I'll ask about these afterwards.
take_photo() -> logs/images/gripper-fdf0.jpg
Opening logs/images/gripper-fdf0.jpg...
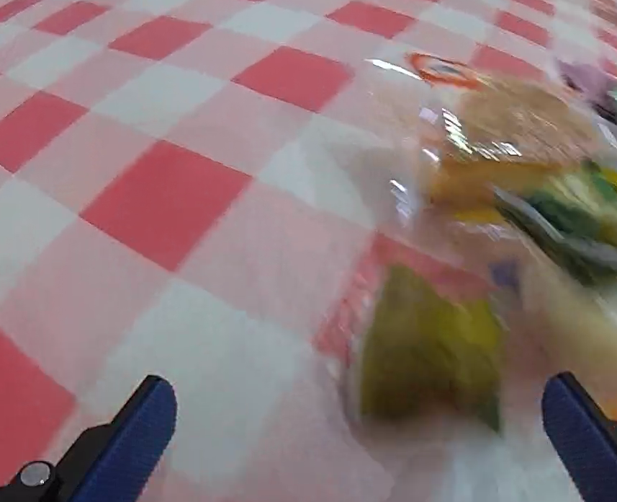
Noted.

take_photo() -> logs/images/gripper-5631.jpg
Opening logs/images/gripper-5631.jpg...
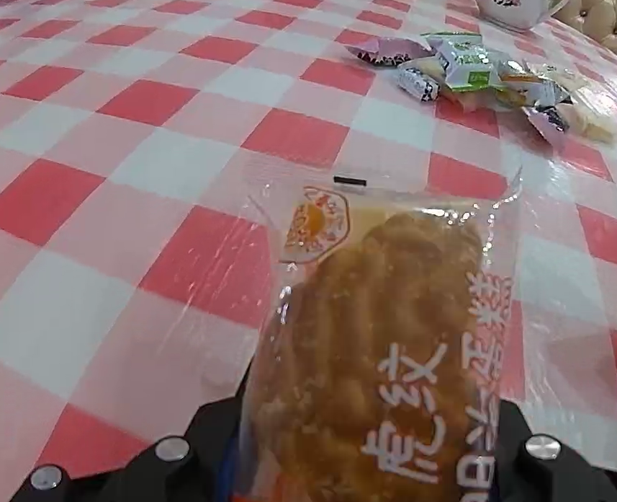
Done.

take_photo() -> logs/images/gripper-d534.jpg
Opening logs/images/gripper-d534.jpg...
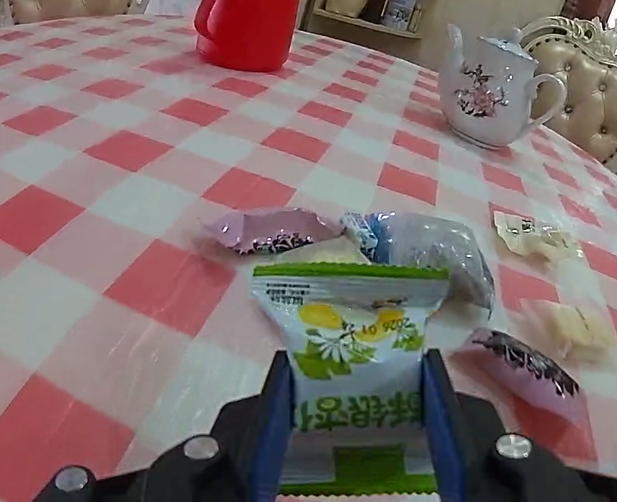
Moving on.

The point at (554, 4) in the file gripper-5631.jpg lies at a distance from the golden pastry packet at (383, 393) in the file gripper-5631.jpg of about 78 cm.
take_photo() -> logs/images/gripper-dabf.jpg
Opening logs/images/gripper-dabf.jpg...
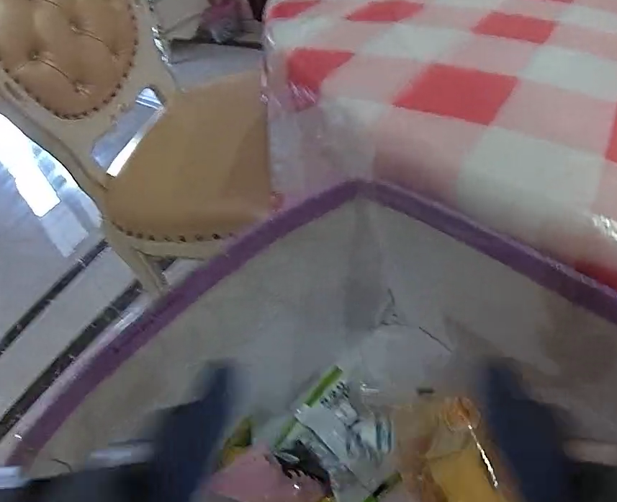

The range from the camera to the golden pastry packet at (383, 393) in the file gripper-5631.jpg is 8 cm.
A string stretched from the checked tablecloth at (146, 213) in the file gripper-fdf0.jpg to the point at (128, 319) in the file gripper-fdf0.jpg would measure 5 cm.
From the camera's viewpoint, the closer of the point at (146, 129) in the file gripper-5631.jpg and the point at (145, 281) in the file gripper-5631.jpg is the point at (145, 281) in the file gripper-5631.jpg.
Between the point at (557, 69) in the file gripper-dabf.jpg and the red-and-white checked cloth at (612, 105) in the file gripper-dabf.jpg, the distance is 5 cm.
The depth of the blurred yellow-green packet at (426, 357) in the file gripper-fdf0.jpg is 11 cm.
